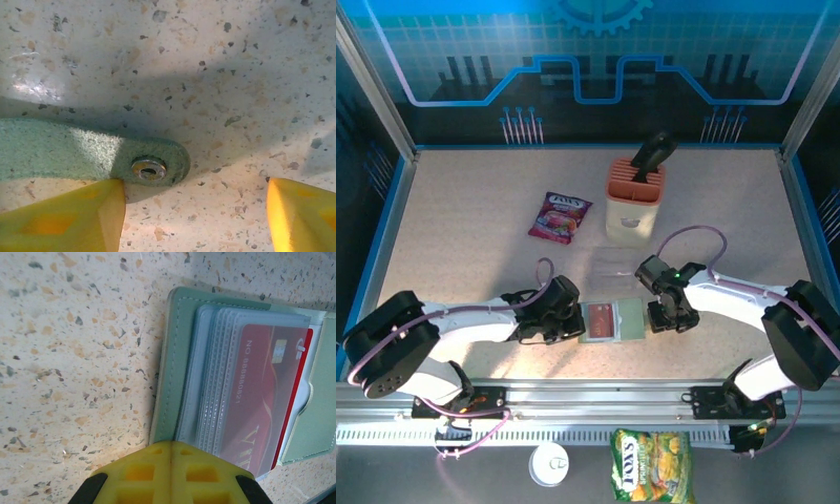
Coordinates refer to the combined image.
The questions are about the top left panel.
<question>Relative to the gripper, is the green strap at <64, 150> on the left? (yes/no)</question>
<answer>yes</answer>
